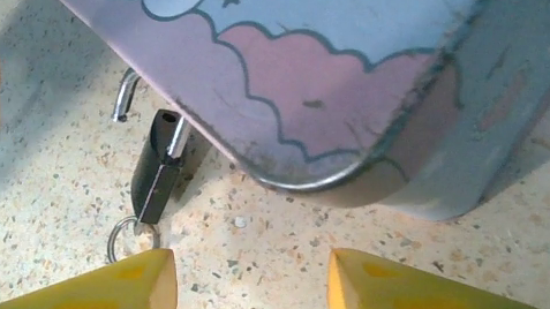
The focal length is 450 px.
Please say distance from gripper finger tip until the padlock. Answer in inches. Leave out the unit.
2.6
